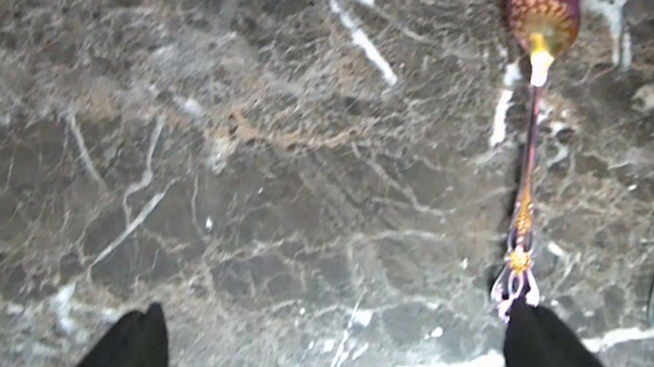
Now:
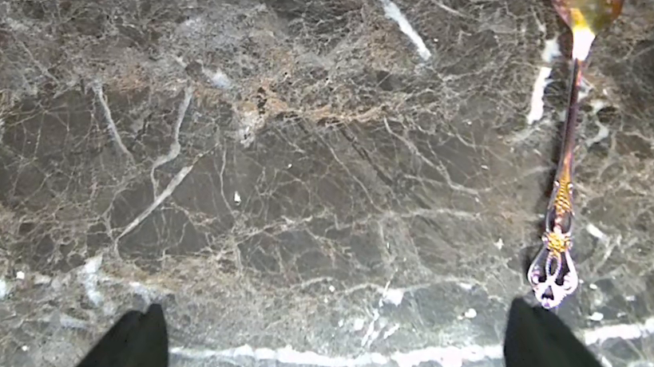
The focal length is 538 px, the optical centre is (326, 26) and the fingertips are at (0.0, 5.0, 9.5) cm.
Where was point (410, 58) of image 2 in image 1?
[377, 83]
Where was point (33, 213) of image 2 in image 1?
[5, 243]
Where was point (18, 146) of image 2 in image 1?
out of view
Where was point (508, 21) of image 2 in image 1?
[471, 46]
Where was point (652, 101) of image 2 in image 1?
[608, 122]
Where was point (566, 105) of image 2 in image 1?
[527, 127]
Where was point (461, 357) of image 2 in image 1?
out of view
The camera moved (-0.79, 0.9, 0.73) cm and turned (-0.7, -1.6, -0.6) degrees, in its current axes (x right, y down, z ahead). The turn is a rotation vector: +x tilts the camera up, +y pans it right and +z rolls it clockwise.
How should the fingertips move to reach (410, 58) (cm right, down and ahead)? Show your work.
Match in image 1: (377, 83)
Lens distortion: small, but non-square pixels can throw off triangulation
Depth by eye ~ 25.6 cm
Right of the camera = (x - centre x) * depth / focal length = (410 - 326) * 25.6 / 538 = 4.0 cm
Down from the camera = (y - centre y) * depth / focal length = (58 - 26) * 25.6 / 538 = 1.5 cm
Offset = (right, down, depth) - fingertips = (4.0, 1.5, 25.6) - (0.0, 5.0, 9.5) = (4.0, -3.5, 16.1) cm
If I closed now, would that point be between the fingertips? no
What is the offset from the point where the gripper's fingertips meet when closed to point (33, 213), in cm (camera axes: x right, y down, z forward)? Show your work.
Match in image 1: (5, 243)
Lens distortion: small, but non-square pixels can throw off triangulation
Depth by eye ~ 25.2 cm
Right of the camera ~ -13.7 cm
Down from the camera ~ 8.2 cm
Offset = (right, down, depth) - fingertips = (-13.7, 8.2, 25.2) - (0.0, 5.0, 9.5) = (-13.7, 3.2, 15.7) cm
If I closed now, would that point be between the fingertips? no
